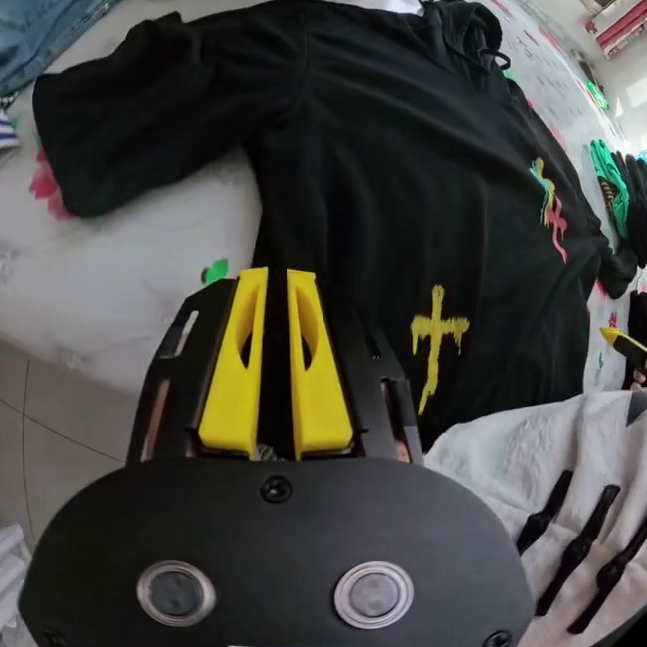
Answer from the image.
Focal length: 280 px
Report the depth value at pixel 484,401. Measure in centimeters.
approximately 29.6cm
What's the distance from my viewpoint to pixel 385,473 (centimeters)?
approximately 5.7cm
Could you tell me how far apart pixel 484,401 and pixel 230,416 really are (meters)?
approximately 0.318m
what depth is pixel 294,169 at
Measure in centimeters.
approximately 21.7cm
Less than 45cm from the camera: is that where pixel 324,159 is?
yes
